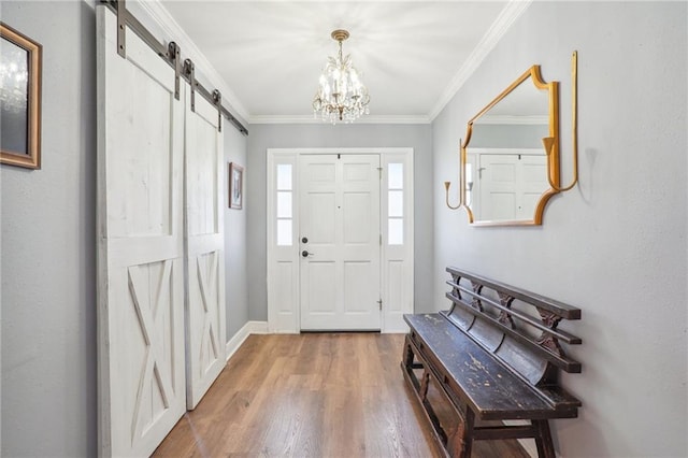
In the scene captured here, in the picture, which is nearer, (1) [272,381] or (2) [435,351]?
(2) [435,351]

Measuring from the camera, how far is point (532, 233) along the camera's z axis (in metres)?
1.76

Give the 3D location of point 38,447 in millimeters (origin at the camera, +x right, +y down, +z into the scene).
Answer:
(-1093, 782, 1188)

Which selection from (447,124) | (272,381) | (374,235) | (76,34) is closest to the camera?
(76,34)

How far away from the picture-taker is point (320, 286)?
387cm

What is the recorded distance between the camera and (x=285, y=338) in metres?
3.69

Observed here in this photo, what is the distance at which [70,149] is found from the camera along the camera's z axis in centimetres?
133

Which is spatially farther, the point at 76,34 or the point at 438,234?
the point at 438,234

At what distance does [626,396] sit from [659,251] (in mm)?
543

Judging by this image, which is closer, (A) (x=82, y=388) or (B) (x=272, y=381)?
(A) (x=82, y=388)

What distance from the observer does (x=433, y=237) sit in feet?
12.3

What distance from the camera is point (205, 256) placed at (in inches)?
97.9

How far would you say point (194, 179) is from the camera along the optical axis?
2291 mm

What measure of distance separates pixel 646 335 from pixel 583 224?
1.56 feet

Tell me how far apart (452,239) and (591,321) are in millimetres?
1810

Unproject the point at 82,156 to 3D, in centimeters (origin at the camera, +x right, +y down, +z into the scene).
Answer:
(-109, -30, 139)

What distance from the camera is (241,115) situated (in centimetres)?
354

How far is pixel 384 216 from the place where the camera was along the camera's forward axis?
12.5 feet

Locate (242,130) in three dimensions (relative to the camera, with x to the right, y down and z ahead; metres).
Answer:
(-1.08, -1.05, 3.55)

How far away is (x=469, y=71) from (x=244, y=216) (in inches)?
103

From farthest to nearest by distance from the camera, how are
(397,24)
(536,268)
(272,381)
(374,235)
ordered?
(374,235) > (272,381) > (397,24) > (536,268)

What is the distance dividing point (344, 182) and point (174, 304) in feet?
7.61

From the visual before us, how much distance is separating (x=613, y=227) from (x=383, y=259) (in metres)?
2.68
